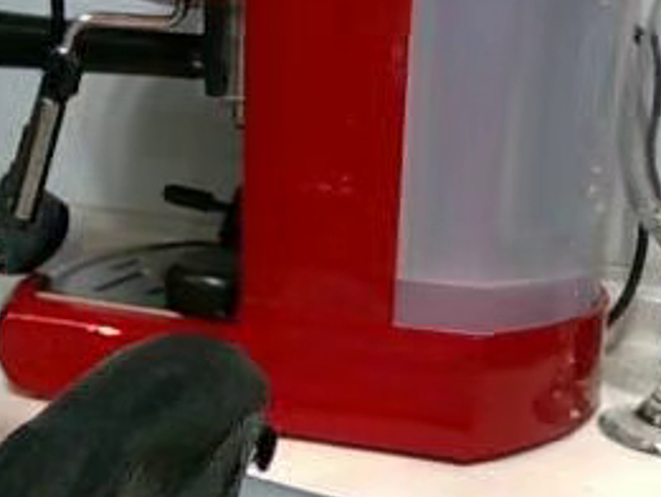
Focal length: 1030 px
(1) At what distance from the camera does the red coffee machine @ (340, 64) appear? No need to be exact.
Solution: 0.40 meters.
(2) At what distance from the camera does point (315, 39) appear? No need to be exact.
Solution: 0.40 meters.
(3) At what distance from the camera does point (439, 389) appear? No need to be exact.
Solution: 0.40 meters.
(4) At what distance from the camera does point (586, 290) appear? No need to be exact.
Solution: 0.43 meters.
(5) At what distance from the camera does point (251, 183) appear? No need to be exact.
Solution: 0.42 meters.
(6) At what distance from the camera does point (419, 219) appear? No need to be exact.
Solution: 0.39 meters.
